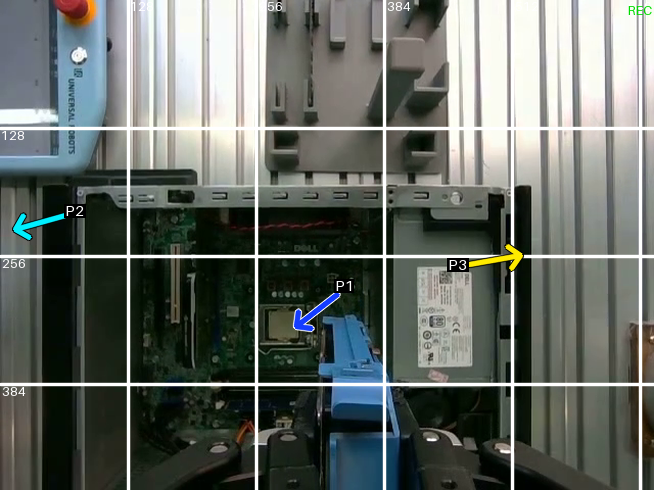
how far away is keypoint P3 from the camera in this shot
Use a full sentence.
The distance from the camera to keypoint P3 is 11.9 inches.
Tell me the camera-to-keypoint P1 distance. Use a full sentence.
From where the picture was taken, keypoint P1 is about 17.5 inches away.
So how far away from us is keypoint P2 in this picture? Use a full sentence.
Looking through the camera, keypoint P2 is about 18.1 inches away.
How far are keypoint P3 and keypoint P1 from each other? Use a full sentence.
The real-world distance between keypoint P3 and keypoint P1 is approximately 9.5 inches.
